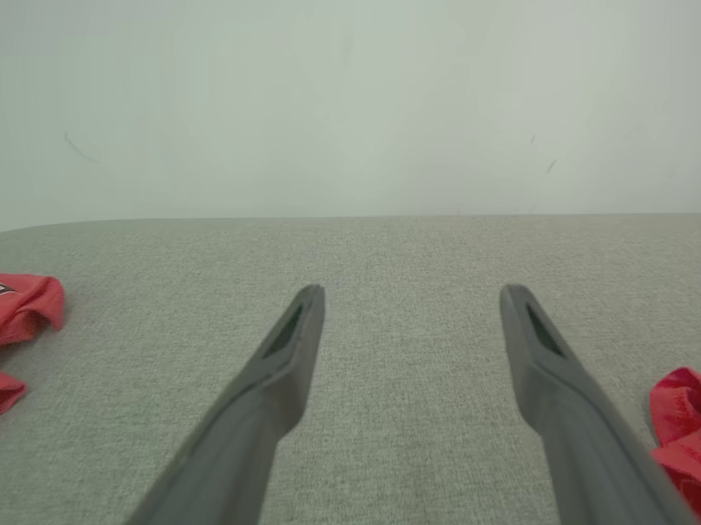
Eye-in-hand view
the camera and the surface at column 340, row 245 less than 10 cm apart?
No.
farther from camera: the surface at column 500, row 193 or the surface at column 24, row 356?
surface at column 500, row 193
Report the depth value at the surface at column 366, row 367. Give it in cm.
22.0
